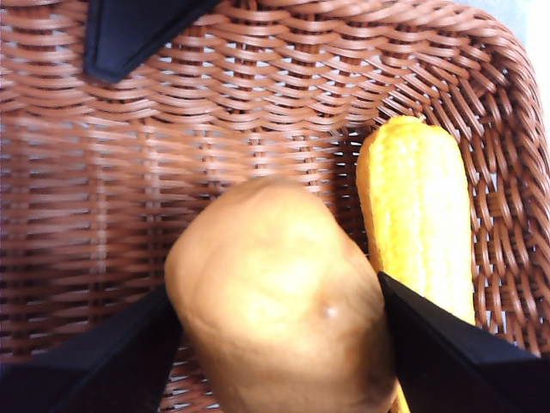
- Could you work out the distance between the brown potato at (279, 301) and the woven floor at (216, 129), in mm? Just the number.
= 110
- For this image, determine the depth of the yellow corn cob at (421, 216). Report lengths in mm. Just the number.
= 170
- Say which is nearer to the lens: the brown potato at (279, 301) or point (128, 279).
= brown potato at (279, 301)
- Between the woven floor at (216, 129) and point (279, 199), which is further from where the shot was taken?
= woven floor at (216, 129)
